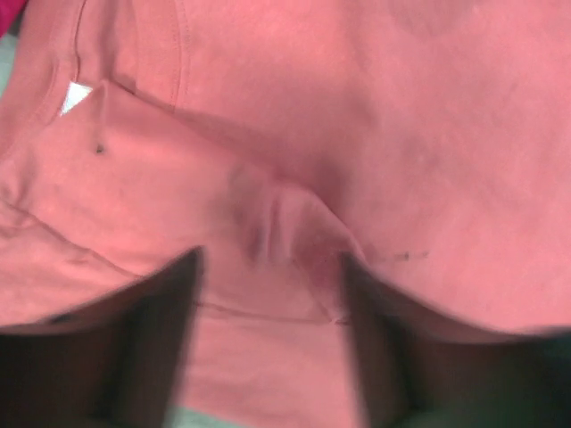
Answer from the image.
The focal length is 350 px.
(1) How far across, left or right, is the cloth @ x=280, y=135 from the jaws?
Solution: Right 0.1 in
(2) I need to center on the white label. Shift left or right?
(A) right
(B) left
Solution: B
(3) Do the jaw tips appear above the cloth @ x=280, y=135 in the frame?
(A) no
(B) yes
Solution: A
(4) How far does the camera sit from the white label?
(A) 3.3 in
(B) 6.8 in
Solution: B
